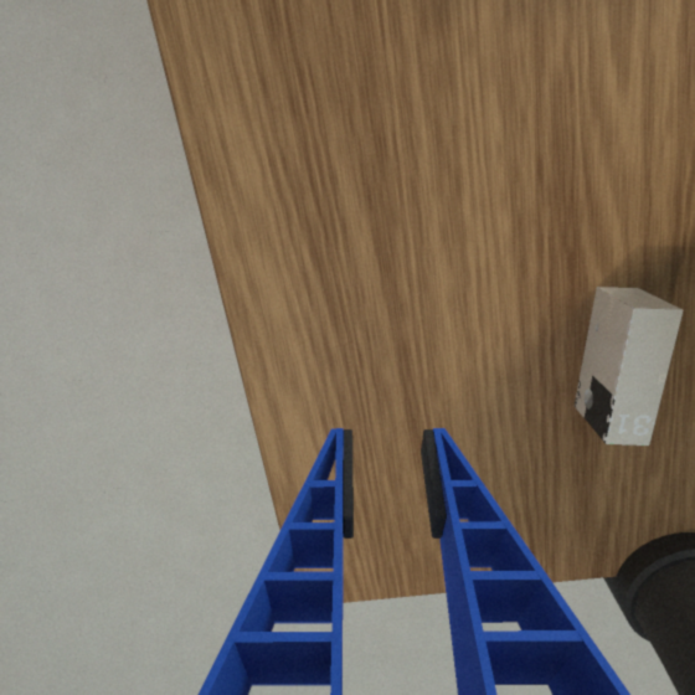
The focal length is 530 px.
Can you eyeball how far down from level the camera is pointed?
70 deg

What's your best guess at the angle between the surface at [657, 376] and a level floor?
0 deg

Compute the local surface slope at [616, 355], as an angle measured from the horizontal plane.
90 deg

